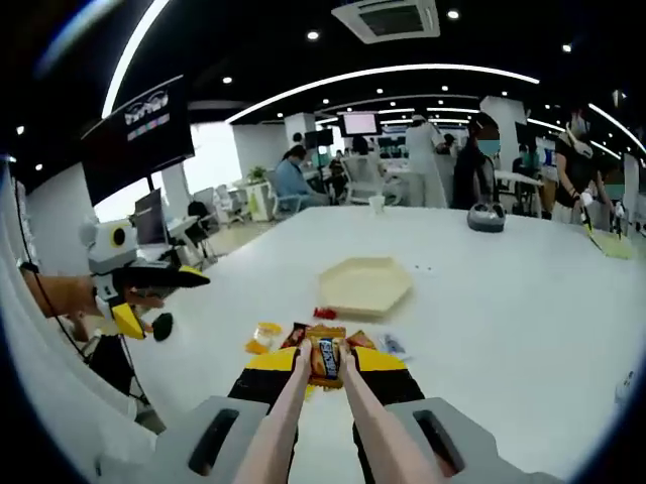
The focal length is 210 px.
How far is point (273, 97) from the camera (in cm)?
370.1
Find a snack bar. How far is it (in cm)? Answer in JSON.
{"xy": [324, 358], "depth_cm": 11.3}
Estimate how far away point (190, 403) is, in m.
0.236
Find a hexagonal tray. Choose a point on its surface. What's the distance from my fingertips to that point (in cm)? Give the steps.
Where the fingertips would meet: pixel (344, 336), depth ≈ 12.8 cm
Hexagonal tray: pixel (365, 285), depth ≈ 48.9 cm
Forward = object depth − fingertip depth = 48.9 − 12.8 = 36.1 cm
Right of the fingertips ≈ 8.0 cm
Down from the fingertips ≈ 3.0 cm
Total distance = √(forward² + right² + down²) = √(36.1² + 8.0² + 3.0²) = 37.1 cm
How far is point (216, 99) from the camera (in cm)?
309.6
